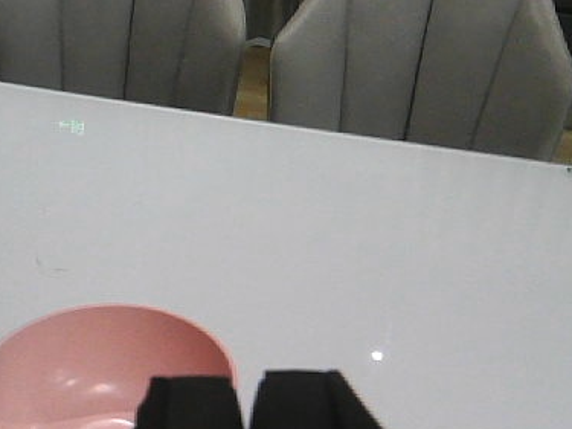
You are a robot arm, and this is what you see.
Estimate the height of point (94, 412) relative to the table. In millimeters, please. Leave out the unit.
19
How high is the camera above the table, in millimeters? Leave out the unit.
313
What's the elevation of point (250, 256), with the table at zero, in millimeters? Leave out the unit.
0
